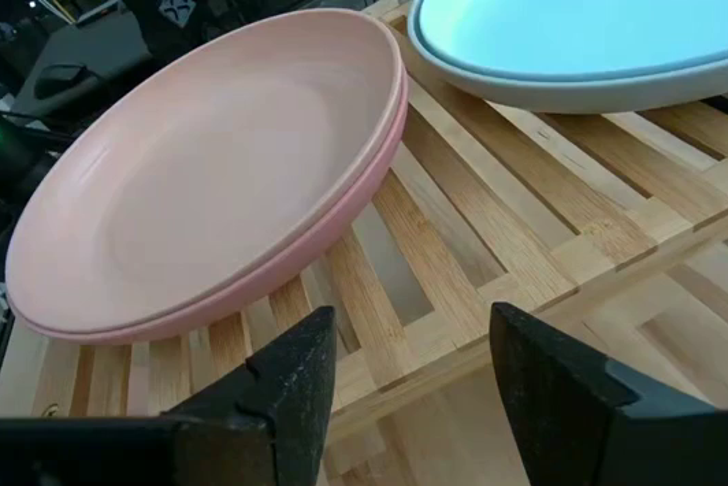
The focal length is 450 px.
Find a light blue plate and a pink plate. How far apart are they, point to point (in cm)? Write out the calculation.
Light blue plate: at (523, 40), depth ~ 21.0 cm
Pink plate: at (229, 151), depth ~ 22.5 cm
Gap across the image ~ 15.3 cm
Depth gap = 22.5 - 21.0 = 1.5 cm
Total distance = sqrt(gap across the image**2 + depth gap**2) = sqrt(15.3**2 + 1.5**2) = 15.4 cm
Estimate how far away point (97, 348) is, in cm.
18.9
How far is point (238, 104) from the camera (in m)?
0.245
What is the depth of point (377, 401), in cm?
13.8
